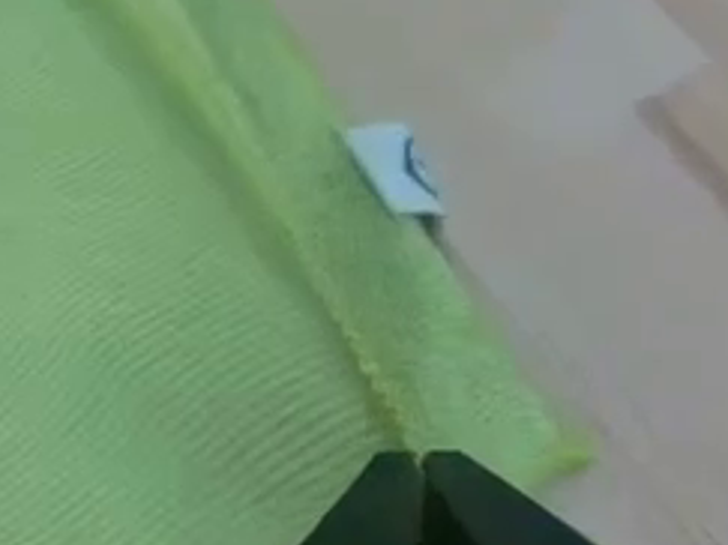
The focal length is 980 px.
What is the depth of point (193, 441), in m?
0.171
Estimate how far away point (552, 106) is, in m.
0.197
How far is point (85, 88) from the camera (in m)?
0.192
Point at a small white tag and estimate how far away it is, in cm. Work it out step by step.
Pixel: (399, 166)
Edges: (374, 125), (413, 216)
Apparent size = √((413 − 374)² + (216 − 125)²) = 99 px
True size ≈ 2.0 cm
Depth = focal length × true size / apparent size = 980 × 2.0 / 99 = 19.8 cm
